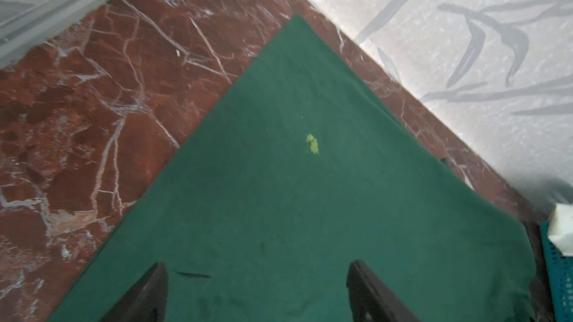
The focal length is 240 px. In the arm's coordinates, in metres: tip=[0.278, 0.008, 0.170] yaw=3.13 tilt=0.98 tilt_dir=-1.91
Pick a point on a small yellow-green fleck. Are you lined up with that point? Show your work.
Small yellow-green fleck: at (311, 138)
Spot straight below the gripper: (180, 268)
Error right in the picture ≈ 0.167 m
Error up in the picture ≈ 0.156 m
Picture right, in the arm's axes = (cos(yaw), sin(yaw)) = (cos(3.13), sin(3.13)) = (-1.000, 0.012)
Picture up, in the arm's axes = (-sin(yaw), cos(yaw)) = (-0.012, -1.000)
Move = error right * picture right + error up * picture up = 0.167 * (-1.000, 0.012) + 0.156 * (-0.012, -1.000) = (-0.169, -0.154) m
Target = tip + move = (0.278, 0.008) + (-0.169, -0.154) = (0.109, -0.146) m
Length of the move = sqrt((-0.169)^2 + (-0.154)^2) = 0.229 m
Lined up (within 0.02 m)? 0.229 >= 0.02, so no
